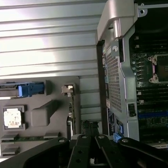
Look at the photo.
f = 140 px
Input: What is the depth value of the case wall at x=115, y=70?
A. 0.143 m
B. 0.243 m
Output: B.
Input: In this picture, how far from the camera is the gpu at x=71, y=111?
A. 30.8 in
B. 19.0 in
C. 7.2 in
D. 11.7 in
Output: D.
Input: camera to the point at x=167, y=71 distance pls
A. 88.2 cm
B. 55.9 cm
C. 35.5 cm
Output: C.
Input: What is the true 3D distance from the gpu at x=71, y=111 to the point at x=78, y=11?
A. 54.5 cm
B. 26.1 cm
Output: B.
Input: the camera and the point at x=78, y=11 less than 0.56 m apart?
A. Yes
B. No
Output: A.
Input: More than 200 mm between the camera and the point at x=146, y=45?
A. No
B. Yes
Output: B.
